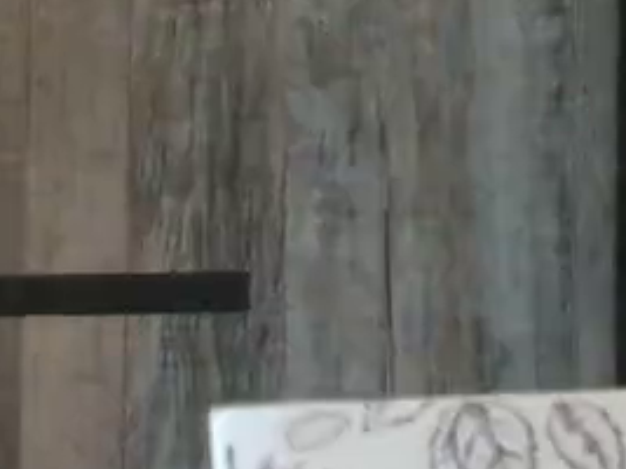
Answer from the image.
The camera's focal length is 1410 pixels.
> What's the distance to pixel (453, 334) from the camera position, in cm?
64.9 centimeters
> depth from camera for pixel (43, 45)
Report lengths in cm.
65.0 centimeters
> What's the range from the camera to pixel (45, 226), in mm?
633 millimeters
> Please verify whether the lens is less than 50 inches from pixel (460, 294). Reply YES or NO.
YES
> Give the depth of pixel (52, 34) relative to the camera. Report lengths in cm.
65.2 centimeters
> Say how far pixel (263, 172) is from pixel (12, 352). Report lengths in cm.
14.1 centimeters
